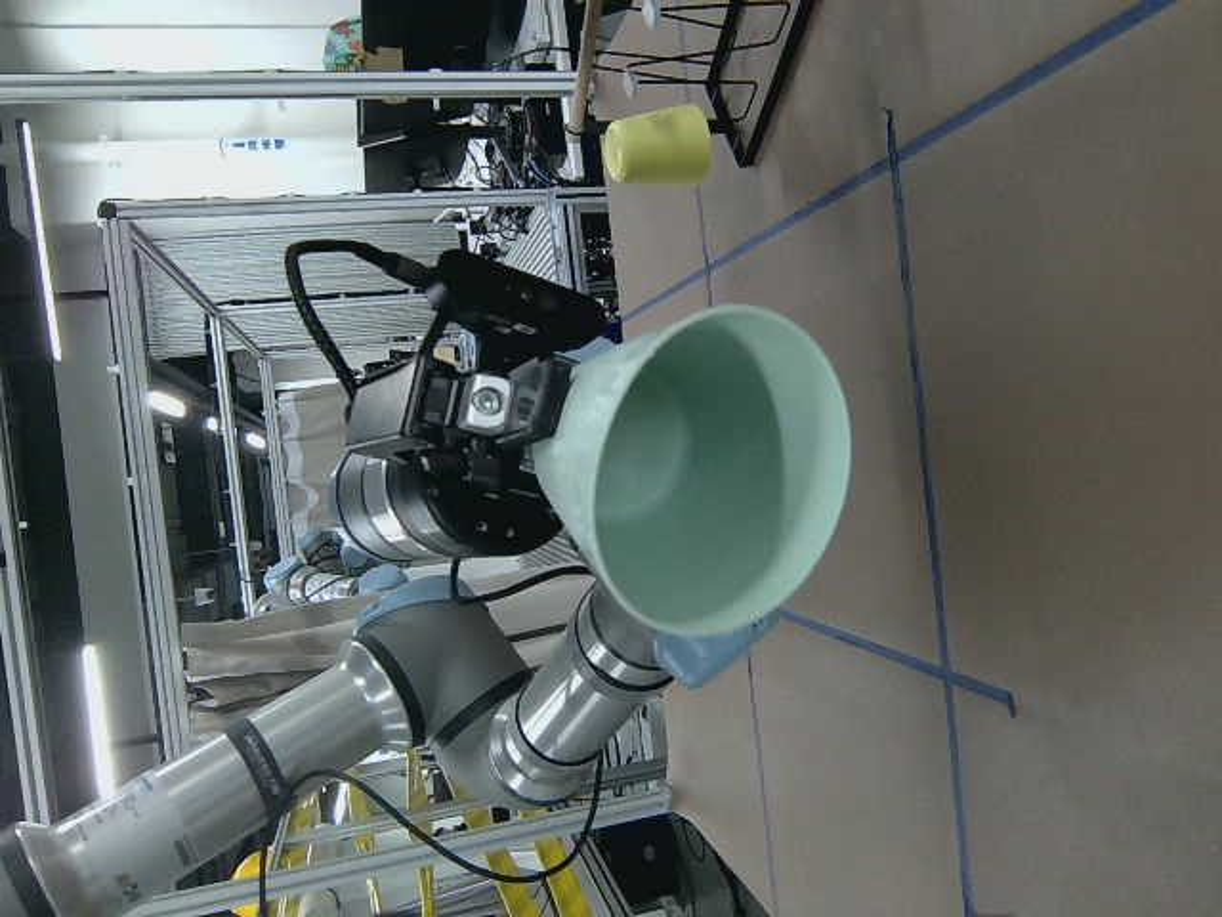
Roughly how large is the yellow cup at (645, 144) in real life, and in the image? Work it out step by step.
Physical span ≈ 10.1 cm
Edges: (604, 144), (711, 144)
Span in pixels = 711 - 604 = 107 px
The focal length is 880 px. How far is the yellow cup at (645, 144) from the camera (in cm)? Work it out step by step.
Distance from the camera = focal length * physical span / span in pixels = 880 * 10.1 / 107 = 83.1 cm
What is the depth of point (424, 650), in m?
0.609
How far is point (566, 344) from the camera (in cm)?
47.6
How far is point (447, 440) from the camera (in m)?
0.356
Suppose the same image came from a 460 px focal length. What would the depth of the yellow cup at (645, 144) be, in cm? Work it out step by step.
Distance from the camera = focal length * physical span / span in pixels = 460 * 10.1 / 107 = 43.4 cm
